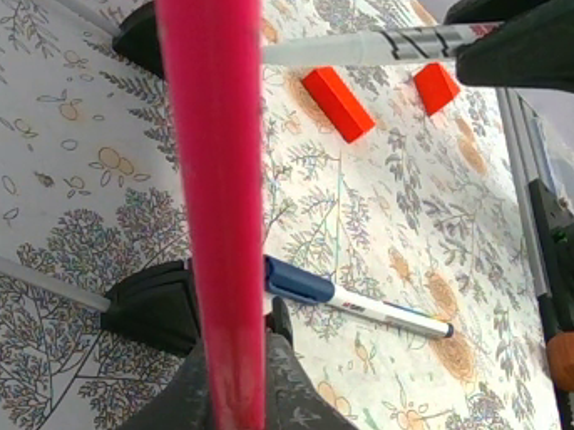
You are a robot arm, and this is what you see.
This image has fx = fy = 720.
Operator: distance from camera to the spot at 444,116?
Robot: approx. 63.1 centimeters
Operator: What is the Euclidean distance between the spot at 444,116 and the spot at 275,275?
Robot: approx. 37.0 centimeters
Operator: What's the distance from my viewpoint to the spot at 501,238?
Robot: approx. 56.3 centimeters
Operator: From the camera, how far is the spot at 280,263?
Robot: approx. 31.2 centimeters
